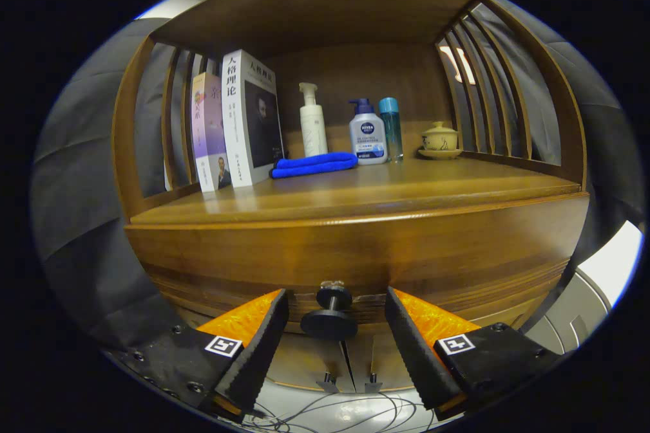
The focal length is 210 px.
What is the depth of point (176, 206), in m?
0.213
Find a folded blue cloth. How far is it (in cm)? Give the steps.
Pixel: (315, 164)
Edges: (272, 170), (357, 158)
Size in pixels = sqrt((357 - 272)^2 + (170 - 158)^2) = 86 px
Actual size: about 13.3 cm
Depth = focal length * actual size / size in pixels = 210 * 13.3 / 86 = 32.5 cm
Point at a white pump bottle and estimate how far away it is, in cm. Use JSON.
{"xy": [312, 121], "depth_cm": 34.6}
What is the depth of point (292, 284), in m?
0.147
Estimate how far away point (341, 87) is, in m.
0.410
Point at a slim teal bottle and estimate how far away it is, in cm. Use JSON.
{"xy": [391, 127], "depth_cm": 34.8}
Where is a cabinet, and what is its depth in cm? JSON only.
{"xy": [205, 257], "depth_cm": 15.3}
